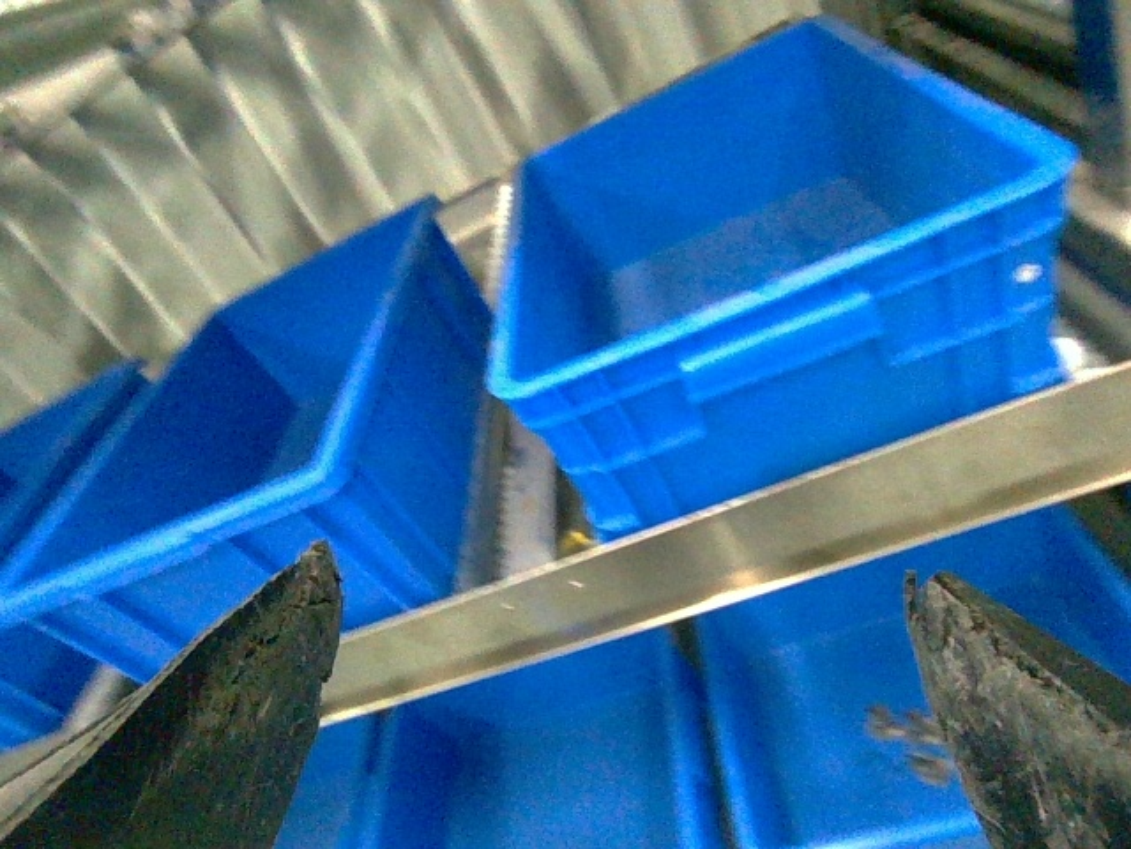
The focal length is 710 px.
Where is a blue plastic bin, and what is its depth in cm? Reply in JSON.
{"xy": [661, 308], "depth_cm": 70.7}
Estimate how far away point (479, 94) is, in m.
1.236
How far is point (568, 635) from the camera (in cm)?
52.3
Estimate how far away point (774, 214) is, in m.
0.745
